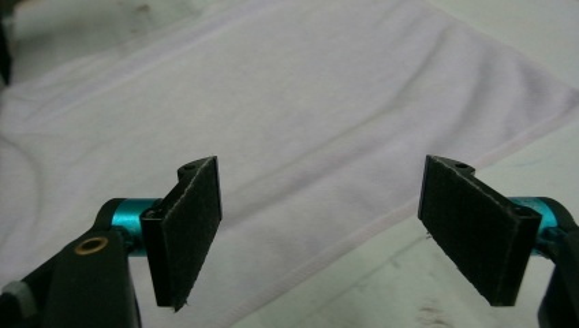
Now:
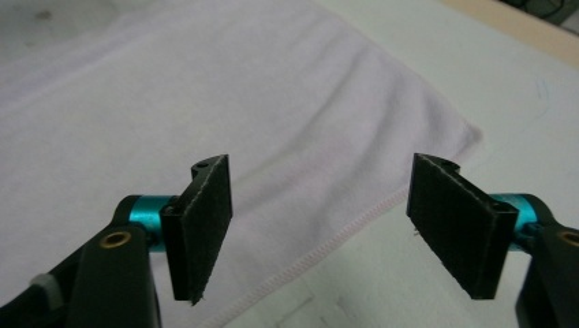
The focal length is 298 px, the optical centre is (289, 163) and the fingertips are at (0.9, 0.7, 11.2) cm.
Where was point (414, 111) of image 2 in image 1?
[509, 77]
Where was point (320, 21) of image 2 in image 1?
[402, 3]
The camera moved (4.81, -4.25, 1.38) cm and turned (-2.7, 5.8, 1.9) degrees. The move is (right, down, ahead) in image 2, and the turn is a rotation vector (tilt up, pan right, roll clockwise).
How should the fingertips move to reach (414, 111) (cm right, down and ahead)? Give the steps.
Same point in image 1: (509, 77)
Lens distortion: small
Without the rotation = (509, 77) rotated by (2.7, -5.8, -1.9) degrees = (465, 61)
Disparity in x = 465 - 414 = 51 px
Pixels from centre = 465 - 289 = 176 px
Depth = (focal length * move right - pixels from centre * move ahead) / disparity = (298 * 4.81 - 176 * 1.38) / 51 = (1433.38 - 242.88) / 51 = 1190.5 / 51 = 23.3 cm
Right of the camera = (x - centre x) * depth / focal length = (414 - 289) * 23.3 / 298 = 9.8 cm
Down from the camera = (y - centre y) * depth / focal length = (111 - 163) * 23.3 / 298 = -4.1 cm
Offset = (right, down, depth) - fingertips = (9.8, -4.1, 23.3) - (0.9, 0.7, 11.2) = (8.9, -4.8, 12.1) cm
Between the fingers? no
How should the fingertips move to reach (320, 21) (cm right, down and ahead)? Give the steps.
Same point in image 1: (402, 3)
Lens distortion: small
Without the rotation = (402, 3) rotated by (2.7, -5.8, -1.9) degrees = (366, -13)
Disparity in x = 366 - 320 = 46 px
Pixels from centre = 366 - 289 = 77 px
Depth = (focal length * move right - pixels from centre * move ahead) / disparity = (298 * 4.81 - 77 * 1.38) / 46 = (1433.38 - 106.26) / 46 = 1327.12 / 46 = 28.9 cm
Right of the camera = (x - centre x) * depth / focal length = (320 - 289) * 28.9 / 298 = 3.0 cm
Down from the camera = (y - centre y) * depth / focal length = (21 - 163) * 28.9 / 298 = -13.8 cm
Offset = (right, down, depth) - fingertips = (3.0, -13.8, 28.9) - (0.9, 0.7, 11.2) = (2.1, -14.5, 17.7) cm
Between the fingers? no
